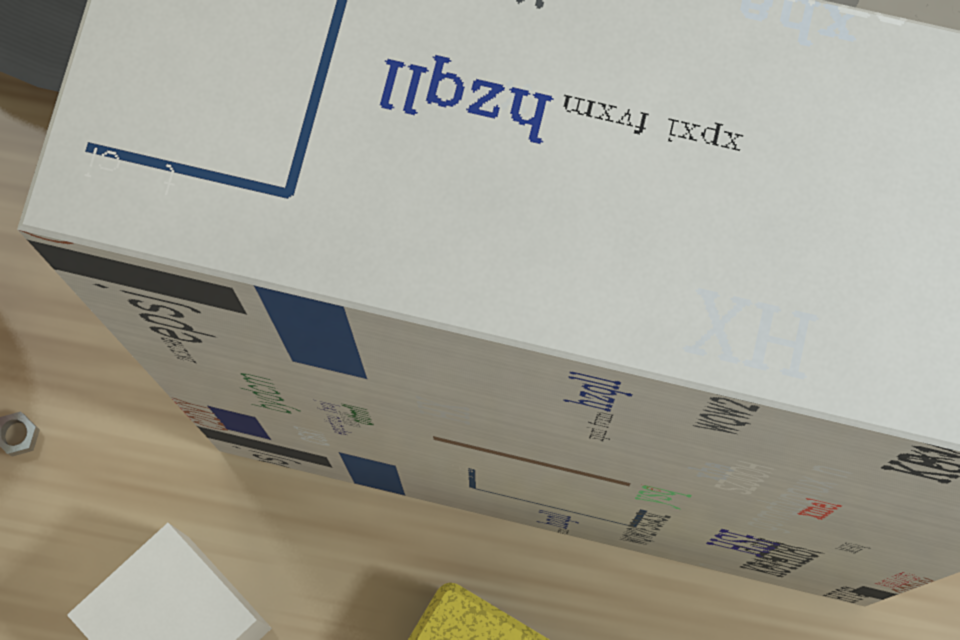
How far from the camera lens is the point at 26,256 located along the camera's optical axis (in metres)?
0.480

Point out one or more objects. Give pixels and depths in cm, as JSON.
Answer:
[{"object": "nut", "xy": [29, 439], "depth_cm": 46.4}]

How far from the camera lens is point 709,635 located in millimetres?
458

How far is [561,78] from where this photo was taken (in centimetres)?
27.0

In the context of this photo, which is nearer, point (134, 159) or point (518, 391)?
point (134, 159)

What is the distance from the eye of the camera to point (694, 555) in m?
0.441

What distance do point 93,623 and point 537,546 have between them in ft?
0.362

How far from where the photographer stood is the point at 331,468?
1.466 ft

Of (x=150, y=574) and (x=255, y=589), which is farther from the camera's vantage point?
(x=255, y=589)

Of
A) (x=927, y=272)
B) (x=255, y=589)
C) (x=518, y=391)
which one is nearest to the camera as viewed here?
(x=927, y=272)

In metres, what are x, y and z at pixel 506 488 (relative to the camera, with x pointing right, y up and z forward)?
(0.006, -0.037, 0.407)

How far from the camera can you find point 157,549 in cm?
43.2

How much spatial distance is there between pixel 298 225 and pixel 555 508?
0.170 metres

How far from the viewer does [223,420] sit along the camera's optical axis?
41.0 cm

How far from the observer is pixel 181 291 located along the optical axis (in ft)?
0.923

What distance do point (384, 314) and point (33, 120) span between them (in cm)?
25.4

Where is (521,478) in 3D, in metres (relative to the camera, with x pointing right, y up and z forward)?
(0.009, -0.033, 0.387)

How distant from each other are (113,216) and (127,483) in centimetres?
21.2
